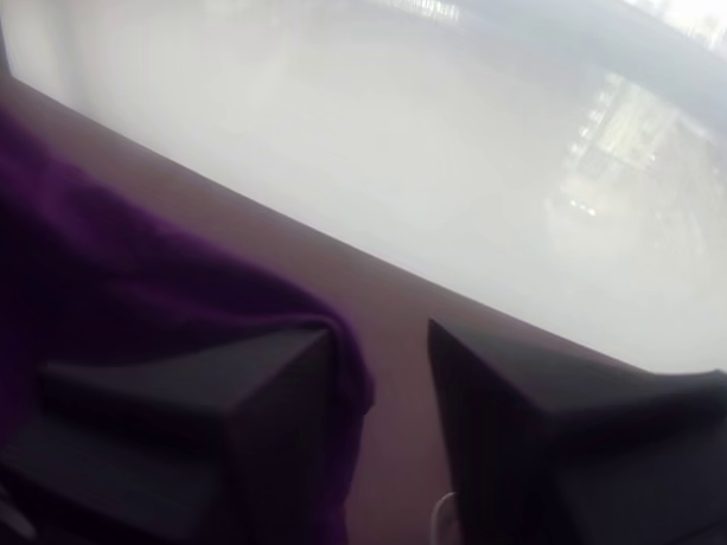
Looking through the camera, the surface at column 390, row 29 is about 290 mm away.
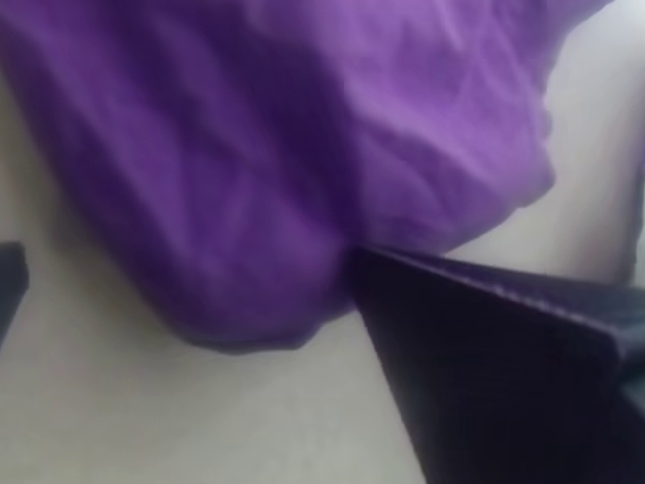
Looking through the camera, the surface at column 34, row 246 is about 114 mm away.
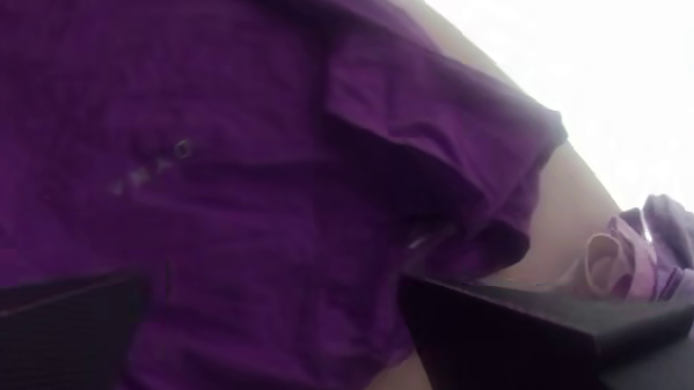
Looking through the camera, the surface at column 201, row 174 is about 231 mm away.
